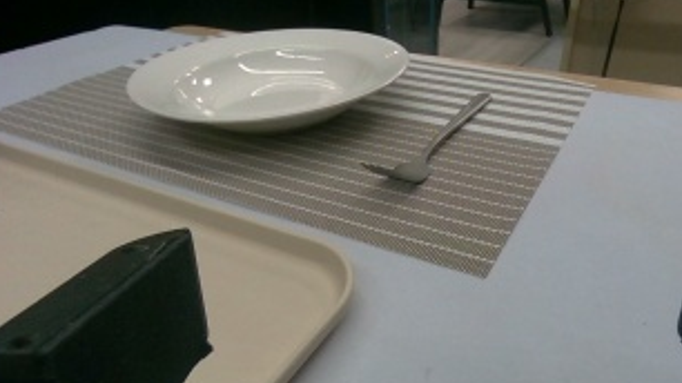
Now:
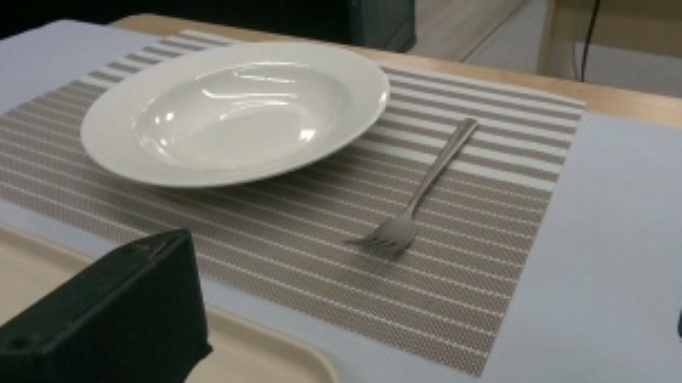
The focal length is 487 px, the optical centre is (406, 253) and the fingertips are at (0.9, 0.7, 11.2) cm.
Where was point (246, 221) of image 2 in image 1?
[270, 164]
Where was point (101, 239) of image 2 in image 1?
[138, 175]
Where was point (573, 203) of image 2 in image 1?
[581, 156]
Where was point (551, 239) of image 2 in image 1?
[559, 181]
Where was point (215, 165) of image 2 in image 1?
[244, 116]
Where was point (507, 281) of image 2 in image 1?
[514, 209]
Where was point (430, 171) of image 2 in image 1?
[443, 130]
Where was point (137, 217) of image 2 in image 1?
[170, 160]
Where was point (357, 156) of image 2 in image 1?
[377, 120]
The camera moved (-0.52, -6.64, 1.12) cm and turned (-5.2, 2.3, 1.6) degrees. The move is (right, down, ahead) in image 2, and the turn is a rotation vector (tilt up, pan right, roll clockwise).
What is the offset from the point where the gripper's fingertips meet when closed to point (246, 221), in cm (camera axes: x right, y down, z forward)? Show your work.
In image 1: (270, 164)
Lens distortion: small
Corrected for the turn = (270, 164) rotated by (5.2, -2.3, -1.6) degrees = (242, 120)
Parallax in y = 120 - 221 = -101 px
Pixels from centre = 120 - 253 = -133 px
Depth = (focal length * move down - pixels from centre * move ahead) / parallax = (487 * (-6.64) - (-133) * 1.12) / (-101) = (-3233.68 - (-148.96)) / (-101) = -3084.72 / (-101) = 30.5 cm
Right of the camera = (x - centre x) * depth / focal length = (246 - 406) * 30.5 / 487 = -10.0 cm
Down from the camera = (y - centre y) * depth / focal length = (221 - 253) * 30.5 / 487 = -2.0 cm
From the fingertips = (right, down, depth) - fingertips = (-10.0, -2.0, 30.5) - (0.9, 0.7, 11.2) = (-10.9, -2.7, 19.3) cm
If I closed now, would that point be between the fingertips? no
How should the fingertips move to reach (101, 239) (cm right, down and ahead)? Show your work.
In image 1: (138, 175)
Lens distortion: small
Corrected for the turn = (138, 175) rotated by (5.2, -2.3, -1.6) degrees = (104, 135)
Parallax in y = 135 - 239 = -104 px
Pixels from centre = 135 - 253 = -118 px
Depth = (focal length * move down - pixels from centre * move ahead) / parallax = (487 * (-6.64) - (-118) * 1.12) / (-104) = (-3233.68 - (-132.16)) / (-104) = -3101.52 / (-104) = 29.8 cm
Right of the camera: about -18.9 cm
Down from the camera: about -0.9 cm
From the fingertips = (right, down, depth) - fingertips = (-18.9, -0.9, 29.8) - (0.9, 0.7, 11.2) = (-19.8, -1.6, 18.6) cm
If I closed now, would that point be between the fingertips? no
